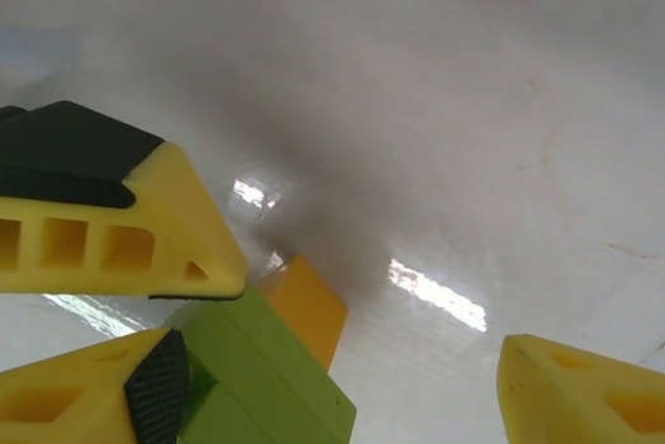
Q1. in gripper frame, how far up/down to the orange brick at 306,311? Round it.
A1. Down 2 in

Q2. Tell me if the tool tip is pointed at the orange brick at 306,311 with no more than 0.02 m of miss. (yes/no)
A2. No

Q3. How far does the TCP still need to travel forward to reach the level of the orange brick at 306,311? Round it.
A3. 3 in

